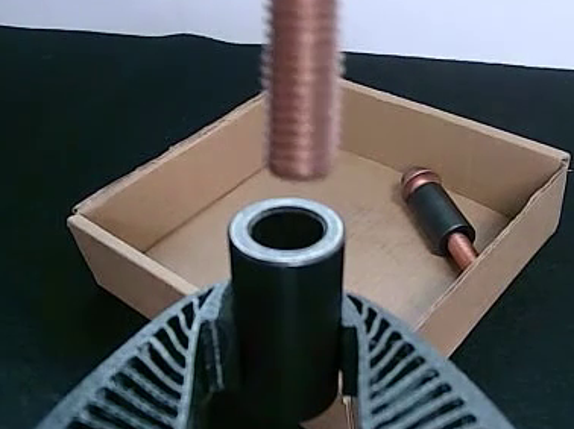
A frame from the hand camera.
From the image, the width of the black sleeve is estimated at 2 centimeters.
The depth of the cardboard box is 37 centimeters.
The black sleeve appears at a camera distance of 11 centimeters.
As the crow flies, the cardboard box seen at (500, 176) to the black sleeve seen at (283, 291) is 28 centimeters.
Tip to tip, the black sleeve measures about 4 centimeters.
